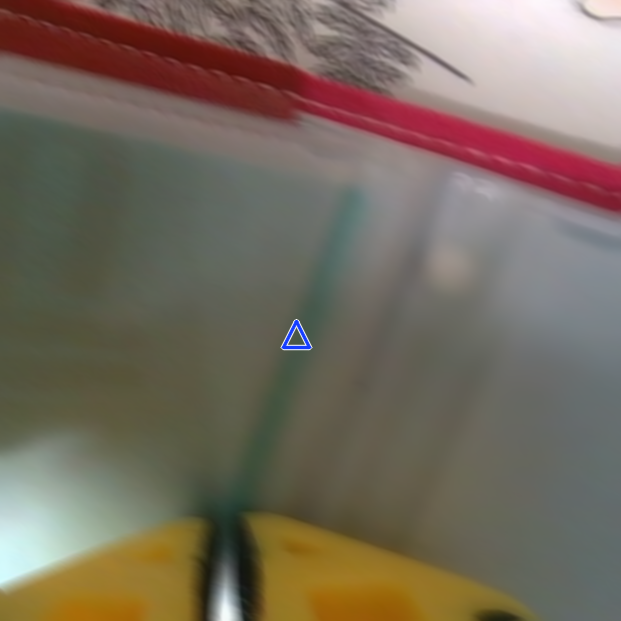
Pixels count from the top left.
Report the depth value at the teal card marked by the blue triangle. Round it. 8 cm
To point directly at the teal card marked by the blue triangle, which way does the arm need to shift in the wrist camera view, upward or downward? Up
